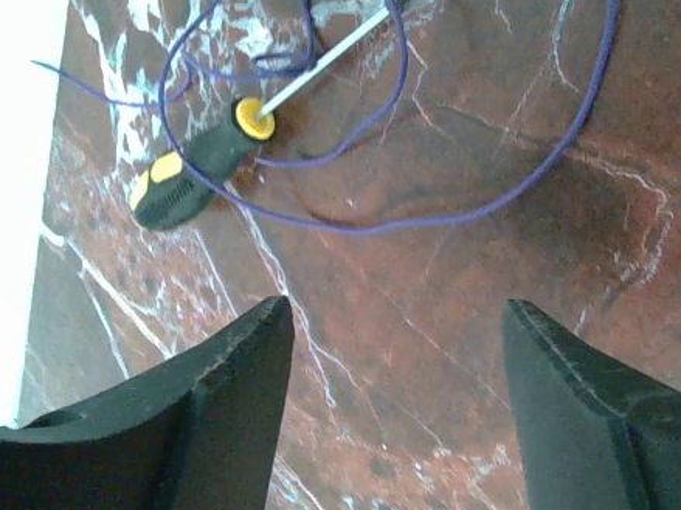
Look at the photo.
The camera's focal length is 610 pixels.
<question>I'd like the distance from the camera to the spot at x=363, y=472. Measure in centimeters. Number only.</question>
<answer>24.6</answer>
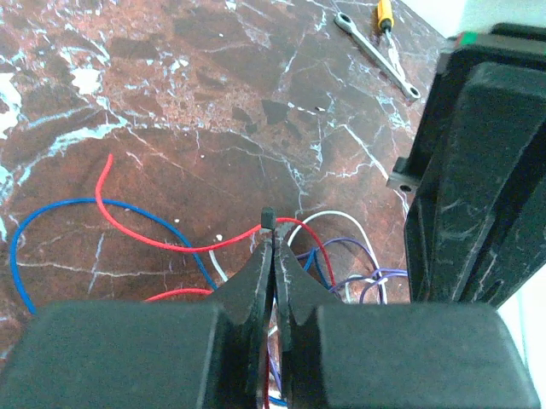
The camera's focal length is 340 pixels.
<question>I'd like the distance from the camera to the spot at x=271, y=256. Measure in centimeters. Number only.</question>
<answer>12.3</answer>
